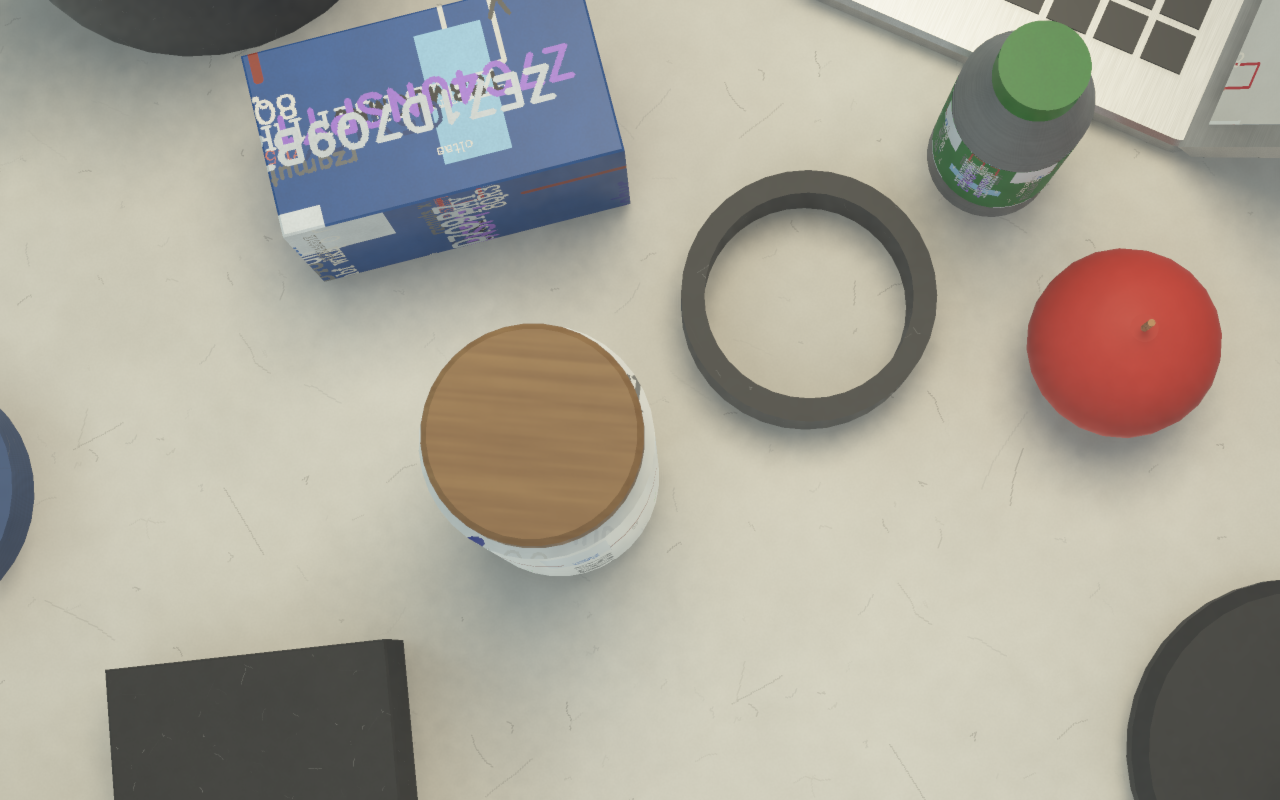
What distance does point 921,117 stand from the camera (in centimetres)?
72.2

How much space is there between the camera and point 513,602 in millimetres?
701

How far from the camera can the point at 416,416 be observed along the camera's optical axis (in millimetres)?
711

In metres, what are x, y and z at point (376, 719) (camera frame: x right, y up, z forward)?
(-0.091, -0.110, 0.653)

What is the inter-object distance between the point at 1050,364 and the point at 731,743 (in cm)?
17.9

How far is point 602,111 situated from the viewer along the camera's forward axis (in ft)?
2.119

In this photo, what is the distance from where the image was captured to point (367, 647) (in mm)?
656

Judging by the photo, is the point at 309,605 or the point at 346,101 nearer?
the point at 346,101

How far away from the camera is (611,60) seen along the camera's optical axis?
728 millimetres

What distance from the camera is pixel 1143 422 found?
65.9 cm

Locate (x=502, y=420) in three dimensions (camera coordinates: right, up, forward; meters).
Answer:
(-0.041, -0.006, 0.566)

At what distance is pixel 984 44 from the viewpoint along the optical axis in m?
0.644

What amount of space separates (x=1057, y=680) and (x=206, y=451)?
1.070 ft

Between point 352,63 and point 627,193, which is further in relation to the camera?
point 627,193

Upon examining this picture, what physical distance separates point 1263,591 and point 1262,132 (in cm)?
16.4

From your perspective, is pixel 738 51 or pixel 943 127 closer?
pixel 943 127

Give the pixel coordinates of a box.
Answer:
(436, 131)

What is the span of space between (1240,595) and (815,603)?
15.2 cm
